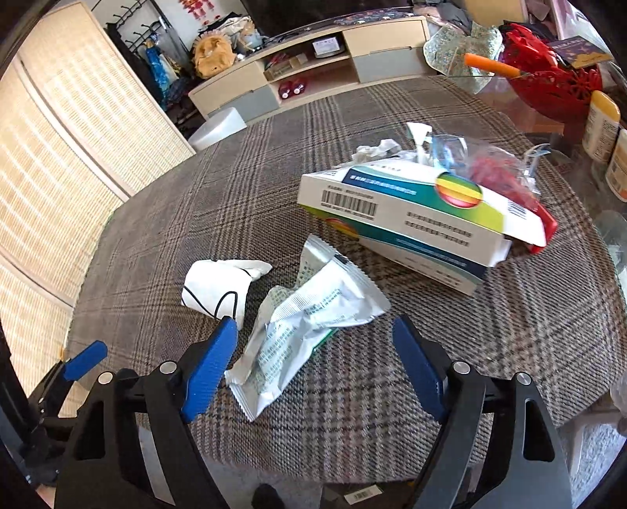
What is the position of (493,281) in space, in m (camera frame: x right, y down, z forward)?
(0.129, 0.017, 0.136)

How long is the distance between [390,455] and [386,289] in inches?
4.61

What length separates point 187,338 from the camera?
0.679 ft

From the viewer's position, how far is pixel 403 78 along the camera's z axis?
1.039 meters

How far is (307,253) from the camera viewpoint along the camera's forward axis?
16.0 centimetres

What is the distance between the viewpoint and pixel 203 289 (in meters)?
0.179

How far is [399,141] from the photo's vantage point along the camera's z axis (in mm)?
247

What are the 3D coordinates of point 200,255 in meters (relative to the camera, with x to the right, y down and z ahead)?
(-0.132, -0.003, 0.263)

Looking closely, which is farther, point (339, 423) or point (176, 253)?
point (176, 253)

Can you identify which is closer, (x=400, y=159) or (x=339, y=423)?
(x=339, y=423)

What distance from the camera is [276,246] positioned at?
22.6 cm

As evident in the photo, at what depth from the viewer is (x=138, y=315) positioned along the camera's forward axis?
256 millimetres

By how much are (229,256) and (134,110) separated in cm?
102.8

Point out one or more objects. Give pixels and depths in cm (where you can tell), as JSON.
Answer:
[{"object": "white paper cup", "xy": [216, 292], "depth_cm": 17.7}, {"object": "crumpled silver foil wrapper", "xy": [310, 317], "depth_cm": 15.0}, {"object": "plaid tablecloth", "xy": [353, 392], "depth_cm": 13.7}, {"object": "red basket", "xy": [549, 78]}]

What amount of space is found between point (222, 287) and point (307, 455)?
13.9 cm

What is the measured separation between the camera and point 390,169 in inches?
5.64

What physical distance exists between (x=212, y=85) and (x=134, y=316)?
143.3 cm

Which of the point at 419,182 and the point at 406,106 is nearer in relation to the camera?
the point at 419,182
